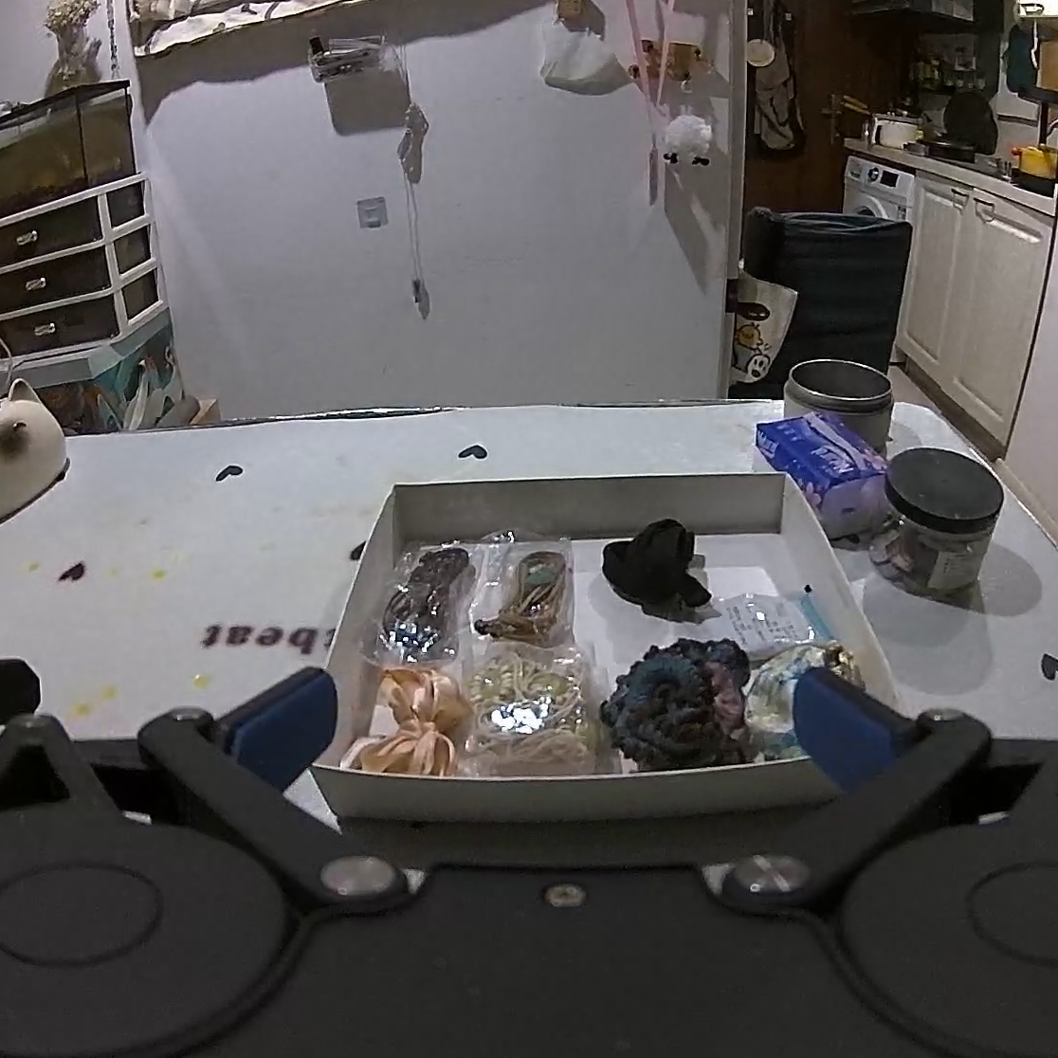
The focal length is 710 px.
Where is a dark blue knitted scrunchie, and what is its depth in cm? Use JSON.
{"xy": [678, 704], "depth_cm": 36.3}
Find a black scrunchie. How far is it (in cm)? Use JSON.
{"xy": [650, 566], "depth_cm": 49.0}
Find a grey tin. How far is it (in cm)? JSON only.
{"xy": [837, 396], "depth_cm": 69.9}
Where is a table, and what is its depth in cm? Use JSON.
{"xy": [195, 504], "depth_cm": 62.7}
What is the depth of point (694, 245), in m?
1.27
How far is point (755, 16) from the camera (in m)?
2.67
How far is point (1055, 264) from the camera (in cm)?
156.7
